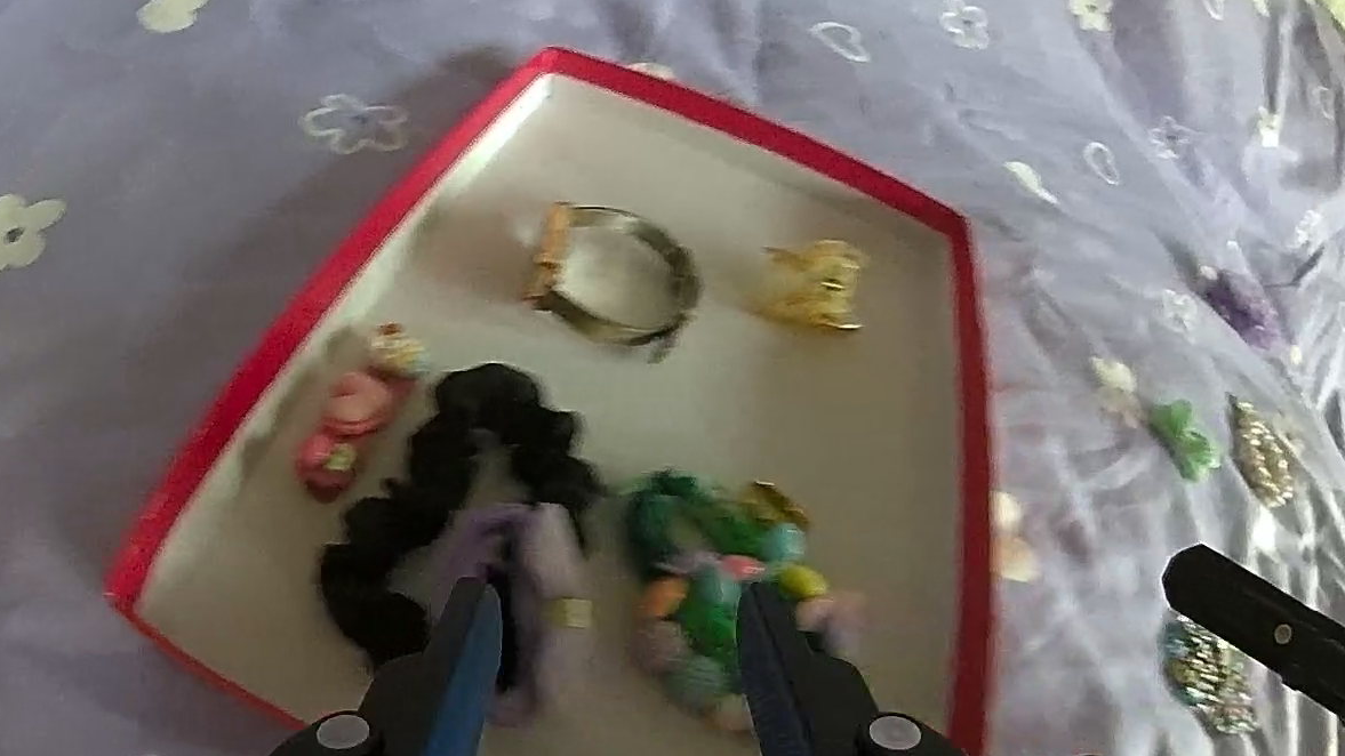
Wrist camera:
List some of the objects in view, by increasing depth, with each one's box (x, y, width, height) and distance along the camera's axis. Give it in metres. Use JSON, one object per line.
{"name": "purple hair clip", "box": [433, 504, 160, 221], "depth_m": 0.145}
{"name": "pink hair clip", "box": [296, 323, 131, 179], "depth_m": 0.183}
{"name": "black scrunchie", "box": [318, 363, 284, 306], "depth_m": 0.187}
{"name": "colorful beaded hair tie", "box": [624, 471, 240, 261], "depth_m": 0.193}
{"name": "gold hair claw clip", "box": [760, 240, 106, 91], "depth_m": 0.242}

